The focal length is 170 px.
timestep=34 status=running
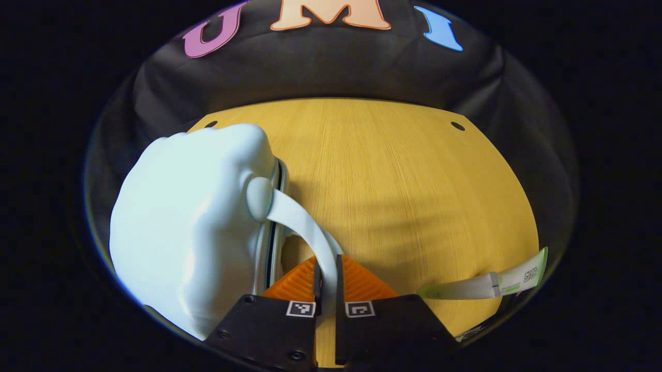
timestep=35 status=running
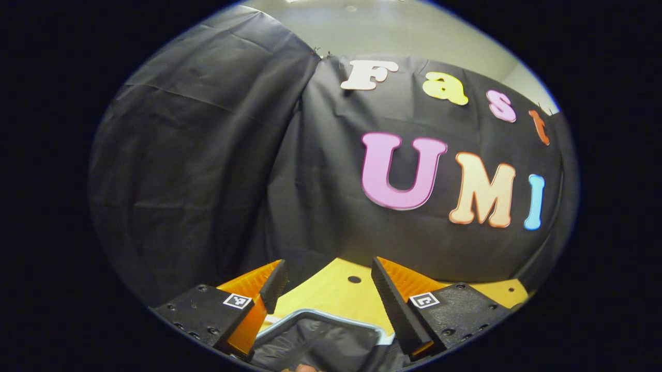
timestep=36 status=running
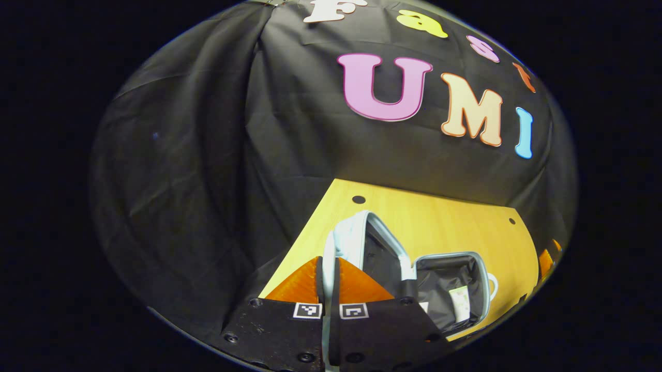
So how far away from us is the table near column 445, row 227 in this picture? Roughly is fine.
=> 19 in
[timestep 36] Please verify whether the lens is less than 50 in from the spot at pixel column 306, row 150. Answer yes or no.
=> yes
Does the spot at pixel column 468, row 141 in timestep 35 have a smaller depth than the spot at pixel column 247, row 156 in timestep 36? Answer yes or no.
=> yes
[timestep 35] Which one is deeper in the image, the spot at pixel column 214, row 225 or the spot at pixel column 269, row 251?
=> the spot at pixel column 269, row 251
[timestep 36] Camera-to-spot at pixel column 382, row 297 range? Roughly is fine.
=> 3 in
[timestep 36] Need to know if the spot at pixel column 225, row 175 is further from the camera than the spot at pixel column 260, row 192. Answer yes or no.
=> no
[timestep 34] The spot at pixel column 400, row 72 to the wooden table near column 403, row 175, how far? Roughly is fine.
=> 16 in
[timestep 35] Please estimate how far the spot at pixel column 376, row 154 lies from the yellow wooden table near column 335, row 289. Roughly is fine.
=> 22 in
